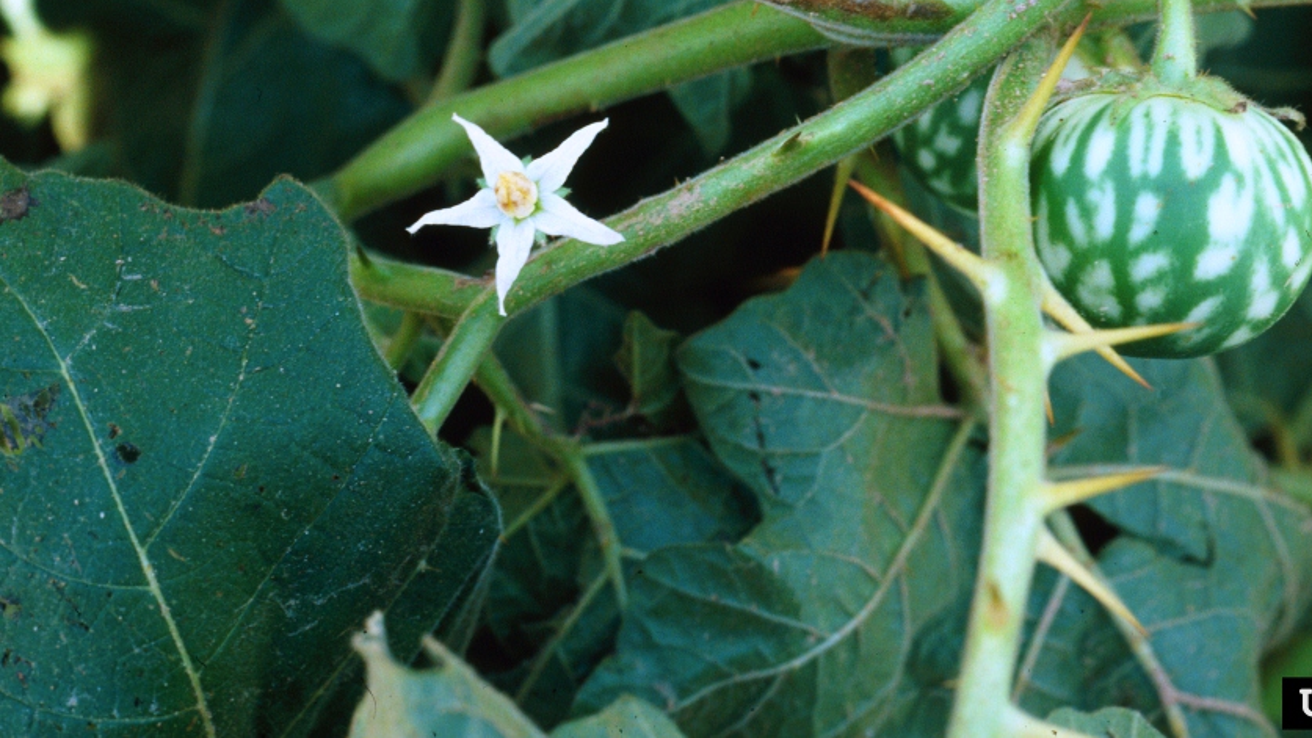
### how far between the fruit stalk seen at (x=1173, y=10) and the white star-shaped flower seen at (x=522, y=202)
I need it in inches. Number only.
2.5

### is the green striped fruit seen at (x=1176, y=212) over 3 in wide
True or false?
false

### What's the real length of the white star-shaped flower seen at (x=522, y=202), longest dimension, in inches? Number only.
0.8

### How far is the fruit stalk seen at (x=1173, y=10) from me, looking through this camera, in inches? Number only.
7.9

